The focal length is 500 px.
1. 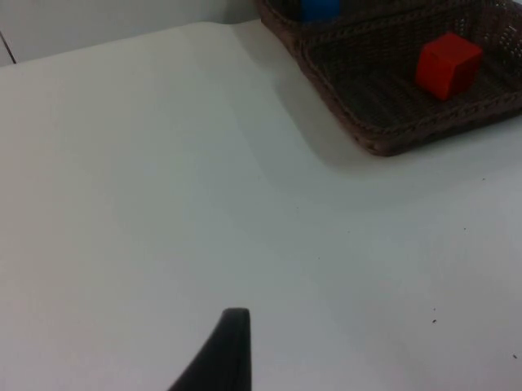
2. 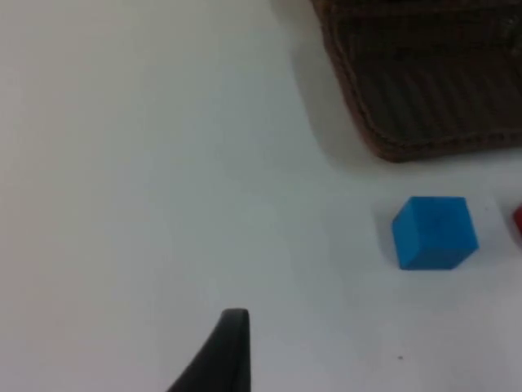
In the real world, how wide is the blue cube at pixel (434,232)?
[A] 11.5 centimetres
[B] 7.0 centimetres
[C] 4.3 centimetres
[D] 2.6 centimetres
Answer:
[B]
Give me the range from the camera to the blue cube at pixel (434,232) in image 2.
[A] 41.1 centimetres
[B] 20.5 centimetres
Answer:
[A]
